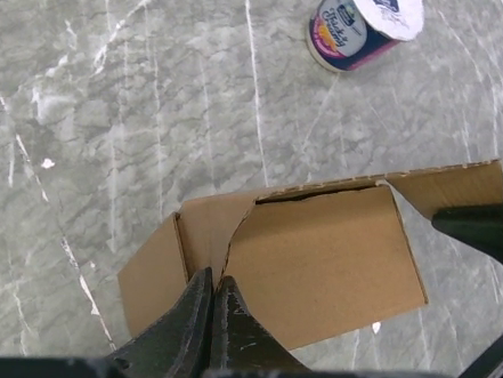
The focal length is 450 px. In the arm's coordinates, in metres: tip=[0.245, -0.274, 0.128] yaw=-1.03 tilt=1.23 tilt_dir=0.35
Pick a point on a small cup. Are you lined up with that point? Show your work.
Small cup: pixel (370, 11)
Going straight down, the gripper lands at: (145, 310)
Error right in the picture ≈ 0.126 m
Error up in the picture ≈ 0.203 m
Picture right, in the arm's axes = (cos(yaw), sin(yaw)) = (cos(-1.03), sin(-1.03)) = (0.515, -0.857)
Picture up, in the arm's axes = (-sin(yaw), cos(yaw)) = (0.857, 0.515)
Move = error right · picture right + error up · picture up = 0.126 · (0.515, -0.857) + 0.203 · (0.857, 0.515) = (0.239, -0.003) m
New position = tip + move = (0.245, -0.274) + (0.239, -0.003) = (0.484, -0.277) m
Length of the move = √(0.239² + (-0.003)²) = 0.239 m
Lined up (within 0.02 m)? 0.239 ≥ 0.02, so no
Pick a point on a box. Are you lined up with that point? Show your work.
Box: pixel (319, 259)
Going straight down, the gripper lands at: (145, 310)
Error right in the picture ≈ 0.046 m
Error up in the picture ≈ 0.014 m
Picture right, in the arm's axes = (cos(yaw), sin(yaw)) = (cos(-1.03), sin(-1.03)) = (0.515, -0.857)
Picture up, in the arm's axes = (-sin(yaw), cos(yaw)) = (0.857, 0.515)
Move = error right · picture right + error up · picture up = 0.046 · (0.515, -0.857) + 0.014 · (0.857, 0.515) = (0.036, -0.032) m
New position = tip + move = (0.245, -0.274) + (0.036, -0.032) = (0.281, -0.306) m
Length of the move = √(0.036² + (-0.032)²) = 0.048 m
Lined up (within 0.02 m)? 0.048 ≥ 0.02, so no
